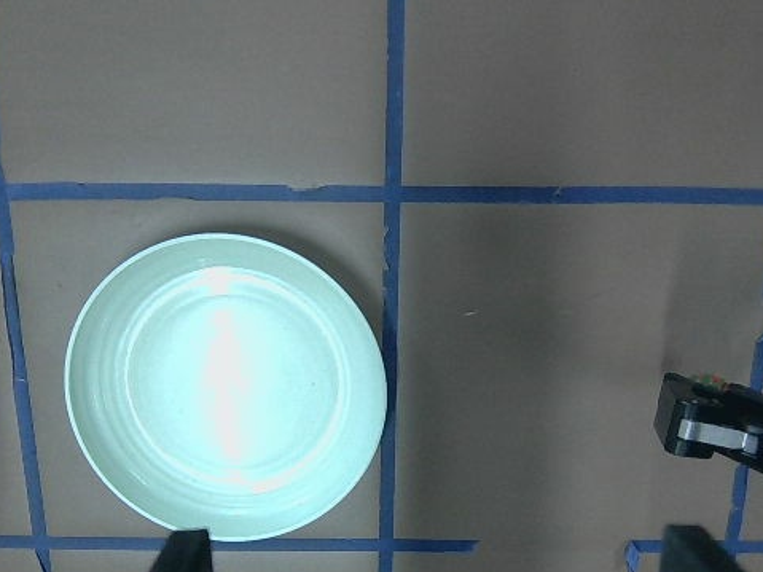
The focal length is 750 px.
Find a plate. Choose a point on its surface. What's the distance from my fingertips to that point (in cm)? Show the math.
Where the fingertips would meet: at (434, 547), depth: about 15.9 cm
Plate: at (225, 378), depth: about 47.4 cm
Ahead = object depth - fingertip depth = 47.4 - 15.9 = 31.5 cm
Right of the fingertips: about -11.0 cm
Down from the fingertips: about -3.1 cm
Distance = sqrt(ahead^2 + right^2 + down^2) = sqrt(31.5^2 + (-11.0)^2 + (-3.1)^2) = 33.5 cm
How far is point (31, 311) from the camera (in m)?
0.468
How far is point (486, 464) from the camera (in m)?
0.497
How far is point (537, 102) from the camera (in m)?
0.435
